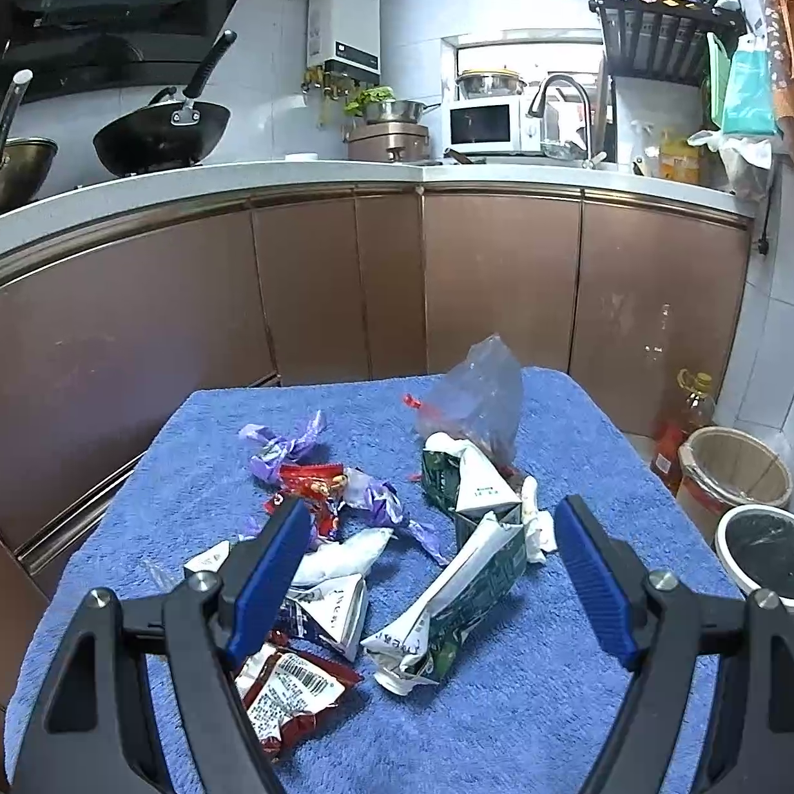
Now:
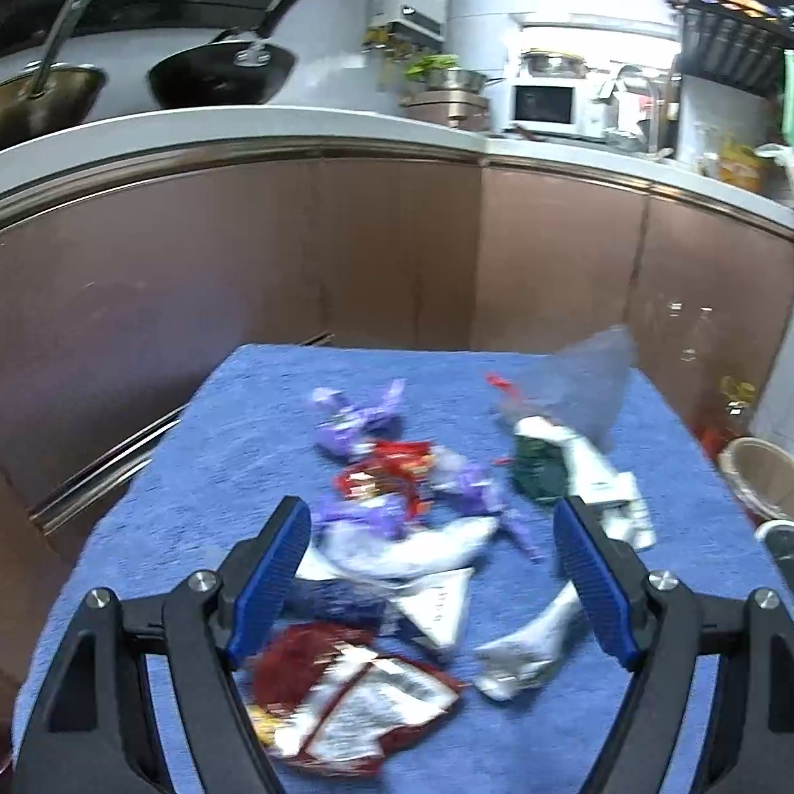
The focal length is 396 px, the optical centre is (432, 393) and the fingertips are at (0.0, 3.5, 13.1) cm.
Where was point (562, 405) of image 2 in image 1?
[473, 417]
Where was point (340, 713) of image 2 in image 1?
[258, 703]
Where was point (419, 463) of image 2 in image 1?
[330, 483]
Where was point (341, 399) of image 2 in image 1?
[266, 433]
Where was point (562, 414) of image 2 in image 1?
[474, 427]
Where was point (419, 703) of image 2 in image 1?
[316, 694]
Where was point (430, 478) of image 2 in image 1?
[344, 497]
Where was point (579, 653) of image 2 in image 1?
[483, 651]
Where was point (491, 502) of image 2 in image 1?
[392, 514]
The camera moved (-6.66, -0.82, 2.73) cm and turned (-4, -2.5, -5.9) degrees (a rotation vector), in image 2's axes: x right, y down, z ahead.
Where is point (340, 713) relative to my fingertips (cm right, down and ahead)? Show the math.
In image 1: (258, 703)
Lens distortion: too large to triangulate
Depth ≈ 15.4 cm
Right of the camera ≈ -4.9 cm
Down from the camera ≈ 16.9 cm
Offset = (right, down, depth) - fingertips = (-4.9, 16.9, 15.4) - (0.0, 3.5, 13.1) = (-4.9, 13.4, 2.3) cm
Between the fingers? no
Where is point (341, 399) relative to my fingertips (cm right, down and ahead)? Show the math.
In image 1: (266, 433)
Lens distortion: too large to triangulate
Depth ≈ 35.2 cm
Right of the camera ≈ -8.3 cm
Down from the camera ≈ 0.5 cm
Offset = (right, down, depth) - fingertips = (-8.3, 0.5, 35.2) - (0.0, 3.5, 13.1) = (-8.3, -3.0, 22.1) cm
Between the fingers? no
